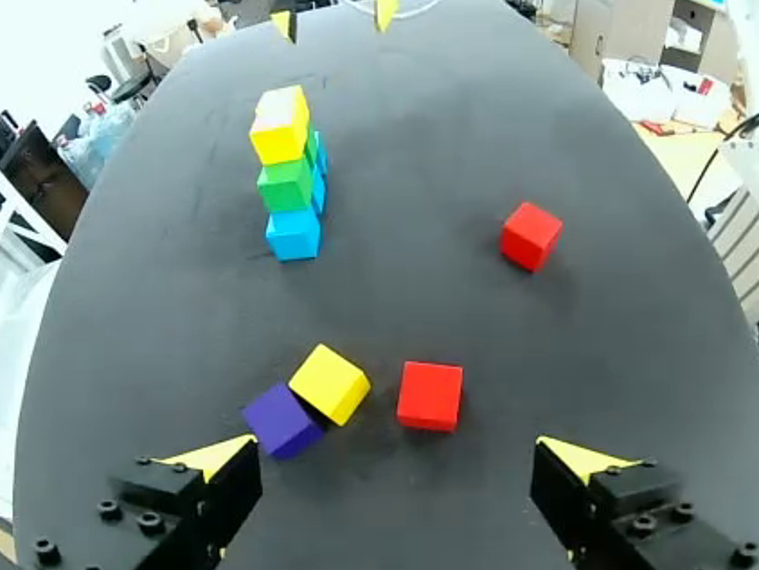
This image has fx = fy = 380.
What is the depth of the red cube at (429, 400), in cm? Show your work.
Physical span ≈ 3.4 cm
Edge pixels: (426, 428), (433, 363)
Span in pixels = √((433 - 426)² + (428 - 363)²) = 65 px
Depth = focal length · physical span / span in pixels = 380 · 3.4 / 65 = 19.9 cm
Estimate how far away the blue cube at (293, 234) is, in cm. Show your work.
Physical span ≈ 3.5 cm
Edge pixels: (290, 212), (298, 260)
Span in pixels = √((298 - 290)² + (260 - 212)²) = 49 px
Depth = focal length · physical span / span in pixels = 380 · 3.5 / 49 = 27.1 cm
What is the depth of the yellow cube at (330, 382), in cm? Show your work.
Physical span ≈ 3.1 cm
Edge pixels: (313, 408), (346, 360)
Span in pixels = √((346 - 313)² + (408 - 360)²) = 58 px
Depth = focal length · physical span / span in pixels = 380 · 3.1 / 58 = 20.3 cm
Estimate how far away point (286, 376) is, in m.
0.23
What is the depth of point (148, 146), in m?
0.41
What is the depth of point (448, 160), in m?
0.31
